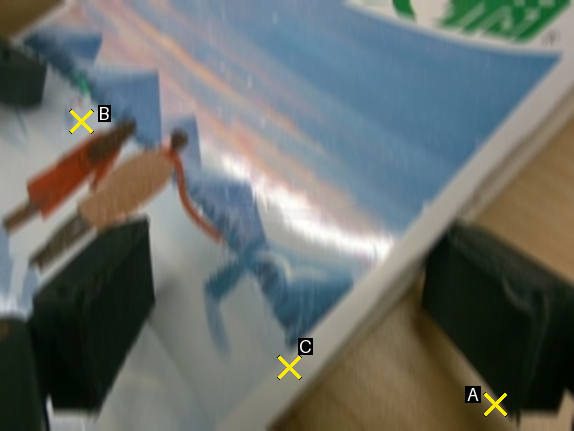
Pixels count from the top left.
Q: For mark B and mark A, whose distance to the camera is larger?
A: Mark B.
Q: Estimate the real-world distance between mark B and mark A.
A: Around 15.5 cm.
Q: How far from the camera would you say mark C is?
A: Around 8.1 cm.
